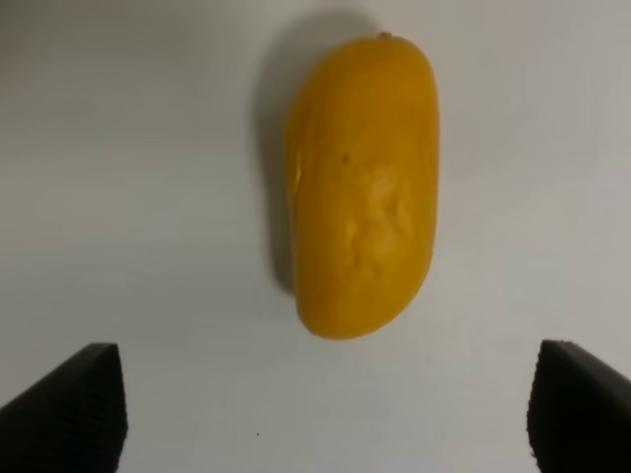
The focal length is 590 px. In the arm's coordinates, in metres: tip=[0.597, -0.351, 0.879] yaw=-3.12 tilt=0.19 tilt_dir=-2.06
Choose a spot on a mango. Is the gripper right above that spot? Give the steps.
Mango: pixel (364, 183)
Spot straight below the gripper: (298, 254)
Offset right in the image ≈ 0.024 m
Offset up in the image ≈ 0.028 m
Image right, in the arm's axes = (cos(yaw), sin(yaw)) = (cos(-3.12), sin(-3.12)) = (-1.000, -0.022)
Image up, in the arm's axes = (-sin(yaw), cos(yaw)) = (0.022, -1.000)
Move = offset right * image right + offset up * image up = 0.024 * (-1.000, -0.022) + 0.028 * (0.022, -1.000) = (-0.023, -0.029) m
New position = tip + move = (0.597, -0.351) + (-0.023, -0.029) = (0.574, -0.380) m
Distance to move = sqrt((-0.023)^2 + (-0.029)^2) = 0.037 m
Lined up (within 0.02 m)? 0.037 >= 0.02, so no
